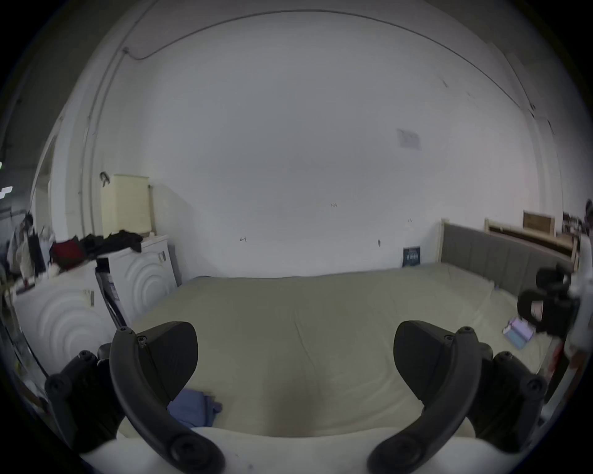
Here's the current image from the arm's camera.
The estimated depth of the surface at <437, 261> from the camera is 119.2cm.
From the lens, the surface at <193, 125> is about 104.4cm away.
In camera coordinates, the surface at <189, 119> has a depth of 103.1cm.
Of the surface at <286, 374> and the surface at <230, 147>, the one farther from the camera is the surface at <230, 147>.
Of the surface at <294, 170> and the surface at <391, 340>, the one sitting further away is the surface at <294, 170>.
